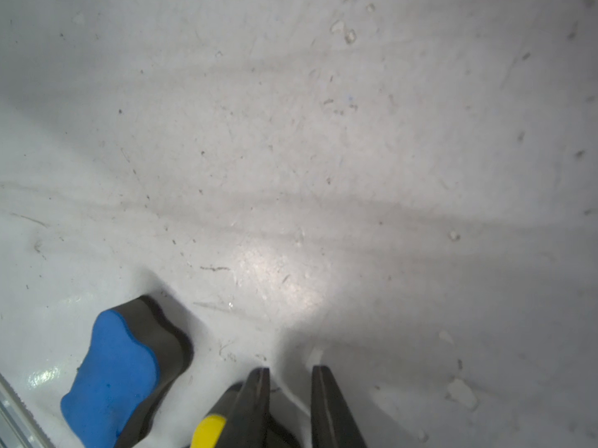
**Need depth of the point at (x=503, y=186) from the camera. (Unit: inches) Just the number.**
2.8

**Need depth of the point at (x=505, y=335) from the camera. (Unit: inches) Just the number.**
3.0

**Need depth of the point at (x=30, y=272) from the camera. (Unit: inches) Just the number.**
6.1

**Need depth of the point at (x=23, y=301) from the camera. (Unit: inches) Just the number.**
6.3

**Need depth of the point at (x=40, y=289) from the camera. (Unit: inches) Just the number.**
6.0

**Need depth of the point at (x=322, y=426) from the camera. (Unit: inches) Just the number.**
2.8

